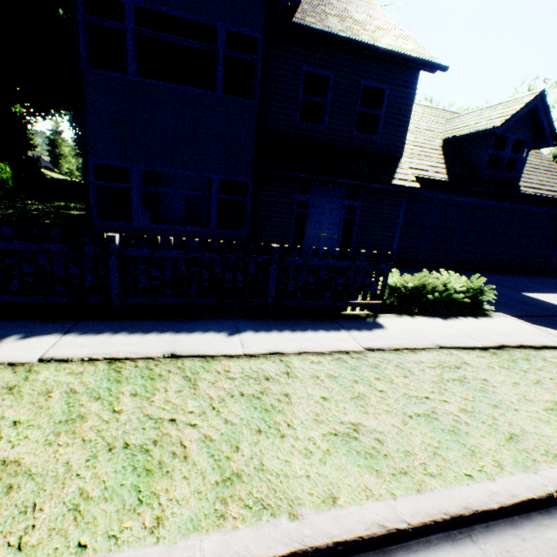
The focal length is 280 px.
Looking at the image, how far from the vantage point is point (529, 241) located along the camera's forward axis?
12.7 metres

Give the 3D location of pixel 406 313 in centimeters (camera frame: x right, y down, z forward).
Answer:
(262, 72, 571)

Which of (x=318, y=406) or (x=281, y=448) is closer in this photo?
(x=281, y=448)

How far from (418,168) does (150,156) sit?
925cm

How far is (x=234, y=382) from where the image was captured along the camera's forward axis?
9.87 ft

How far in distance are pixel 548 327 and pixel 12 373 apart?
905cm

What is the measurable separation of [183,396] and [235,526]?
4.18 ft

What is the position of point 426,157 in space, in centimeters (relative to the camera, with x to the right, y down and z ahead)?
(593, -484, 1119)

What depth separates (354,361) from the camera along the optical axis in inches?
145

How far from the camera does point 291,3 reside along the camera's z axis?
655 cm

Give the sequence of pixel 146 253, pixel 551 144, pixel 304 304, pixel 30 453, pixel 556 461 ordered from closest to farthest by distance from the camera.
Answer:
1. pixel 30 453
2. pixel 556 461
3. pixel 146 253
4. pixel 304 304
5. pixel 551 144

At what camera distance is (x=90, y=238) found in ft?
13.6

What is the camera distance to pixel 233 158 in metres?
7.72

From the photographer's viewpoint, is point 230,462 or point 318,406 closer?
point 230,462

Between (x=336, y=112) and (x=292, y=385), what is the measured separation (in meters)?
9.12

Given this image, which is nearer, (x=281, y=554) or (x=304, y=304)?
(x=281, y=554)

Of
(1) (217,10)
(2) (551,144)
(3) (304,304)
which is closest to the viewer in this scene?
(3) (304,304)

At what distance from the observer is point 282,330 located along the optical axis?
14.4 ft

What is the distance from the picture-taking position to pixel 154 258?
442 cm

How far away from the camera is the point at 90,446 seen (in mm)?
2098

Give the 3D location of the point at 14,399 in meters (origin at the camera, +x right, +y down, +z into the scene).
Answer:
(-2.34, 1.07, 2.46)

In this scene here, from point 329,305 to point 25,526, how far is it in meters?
4.59

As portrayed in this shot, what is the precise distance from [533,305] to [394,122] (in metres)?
7.16
